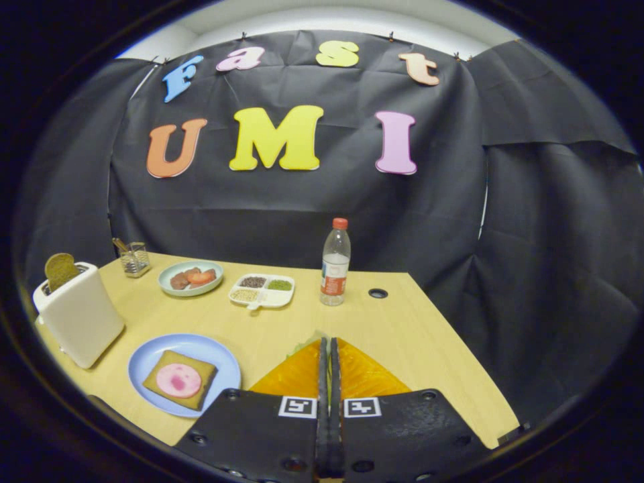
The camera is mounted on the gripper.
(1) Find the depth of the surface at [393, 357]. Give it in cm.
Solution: 32.9 centimeters or so.
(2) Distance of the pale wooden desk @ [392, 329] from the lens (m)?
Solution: That's 0.420 meters.
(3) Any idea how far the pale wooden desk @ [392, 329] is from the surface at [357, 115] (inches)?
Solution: Looks like 33.2 inches.
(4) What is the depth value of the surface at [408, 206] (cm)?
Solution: I'd say 80.9 centimeters.
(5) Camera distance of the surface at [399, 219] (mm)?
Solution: That's 828 millimeters.
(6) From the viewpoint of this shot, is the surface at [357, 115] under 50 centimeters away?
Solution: No
